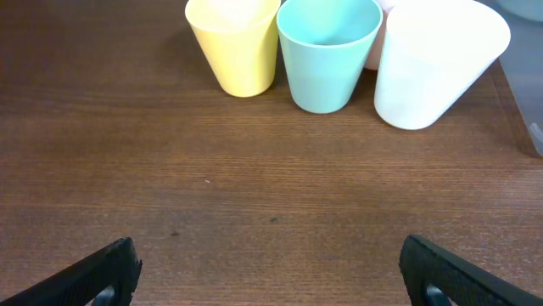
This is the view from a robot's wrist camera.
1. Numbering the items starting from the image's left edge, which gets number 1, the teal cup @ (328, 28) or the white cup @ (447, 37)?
The teal cup
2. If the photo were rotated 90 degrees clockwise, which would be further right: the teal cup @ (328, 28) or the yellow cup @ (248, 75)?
The teal cup
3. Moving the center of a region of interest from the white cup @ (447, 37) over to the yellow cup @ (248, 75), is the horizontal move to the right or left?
Left
